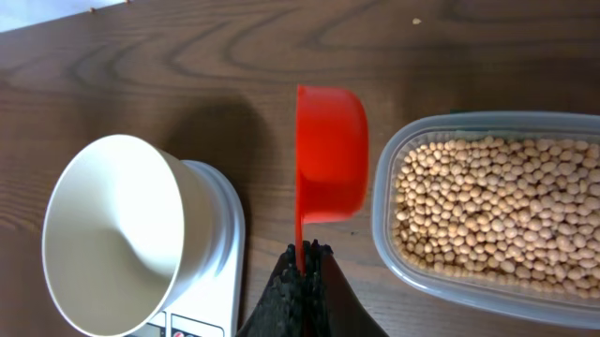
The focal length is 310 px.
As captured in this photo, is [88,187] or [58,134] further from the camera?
[58,134]

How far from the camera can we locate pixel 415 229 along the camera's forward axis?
0.21 m

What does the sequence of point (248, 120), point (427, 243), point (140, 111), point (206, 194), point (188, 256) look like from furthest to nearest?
point (140, 111)
point (248, 120)
point (206, 194)
point (188, 256)
point (427, 243)

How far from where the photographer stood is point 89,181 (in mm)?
297

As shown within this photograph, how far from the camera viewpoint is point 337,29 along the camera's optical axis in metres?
0.31

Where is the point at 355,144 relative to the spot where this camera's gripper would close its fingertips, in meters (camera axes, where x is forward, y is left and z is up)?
(0.005, -0.019, 0.042)

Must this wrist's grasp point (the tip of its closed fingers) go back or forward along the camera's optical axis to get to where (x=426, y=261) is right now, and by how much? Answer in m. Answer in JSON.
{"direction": "forward", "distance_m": 0.111}

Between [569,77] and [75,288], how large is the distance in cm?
45.9

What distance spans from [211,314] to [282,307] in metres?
0.27

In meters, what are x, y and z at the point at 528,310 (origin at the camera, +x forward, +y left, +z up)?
(0.167, -0.128, -0.079)

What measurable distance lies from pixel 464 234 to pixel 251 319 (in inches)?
7.22

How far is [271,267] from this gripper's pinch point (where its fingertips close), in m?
0.22

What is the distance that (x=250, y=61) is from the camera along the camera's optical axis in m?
0.35

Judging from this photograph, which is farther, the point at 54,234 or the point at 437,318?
the point at 54,234

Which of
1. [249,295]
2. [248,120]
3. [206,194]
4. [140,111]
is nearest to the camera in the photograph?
[206,194]

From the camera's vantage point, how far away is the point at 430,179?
21.8 cm

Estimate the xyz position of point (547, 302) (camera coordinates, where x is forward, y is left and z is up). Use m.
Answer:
(0.167, -0.139, -0.076)

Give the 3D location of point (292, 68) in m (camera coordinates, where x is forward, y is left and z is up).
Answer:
(0.327, 0.005, 0.106)

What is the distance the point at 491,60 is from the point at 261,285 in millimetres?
297

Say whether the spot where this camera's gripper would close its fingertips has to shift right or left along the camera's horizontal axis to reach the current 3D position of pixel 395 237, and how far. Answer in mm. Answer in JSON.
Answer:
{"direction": "right", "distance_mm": 69}

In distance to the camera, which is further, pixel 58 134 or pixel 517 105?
pixel 58 134

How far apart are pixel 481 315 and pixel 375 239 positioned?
4.68 inches

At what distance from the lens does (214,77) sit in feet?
1.20

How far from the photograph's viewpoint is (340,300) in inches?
2.57

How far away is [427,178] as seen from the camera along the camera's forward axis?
218 millimetres

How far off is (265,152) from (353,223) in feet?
0.39

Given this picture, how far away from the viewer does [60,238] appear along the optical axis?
11.37 inches
